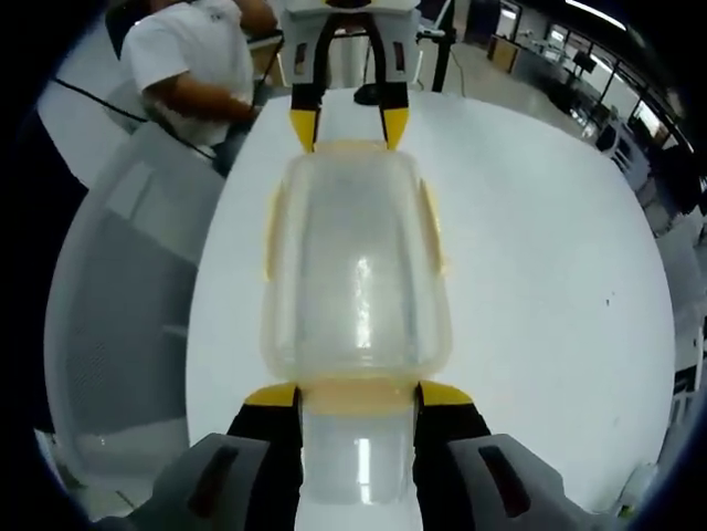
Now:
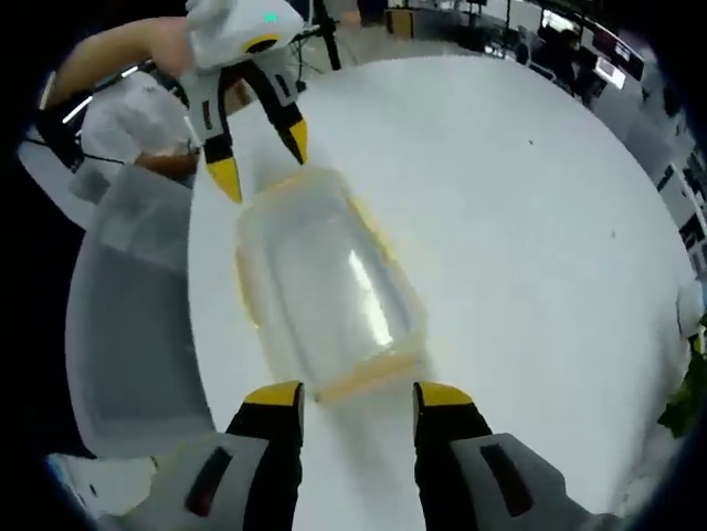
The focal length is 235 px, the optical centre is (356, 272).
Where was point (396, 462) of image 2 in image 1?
out of view
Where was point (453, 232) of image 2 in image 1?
[497, 411]
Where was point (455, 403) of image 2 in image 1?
on the gripper
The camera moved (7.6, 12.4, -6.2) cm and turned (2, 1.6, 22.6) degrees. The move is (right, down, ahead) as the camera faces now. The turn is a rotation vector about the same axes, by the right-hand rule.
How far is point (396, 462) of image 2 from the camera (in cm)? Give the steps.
Match in image 1: out of view, so can't triangulate
Depth by eye ≈ 15.8 cm
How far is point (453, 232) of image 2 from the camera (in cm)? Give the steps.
Match in image 1: (497, 411)
Lens distortion: too large to triangulate
Depth by eye ≈ 23.5 cm
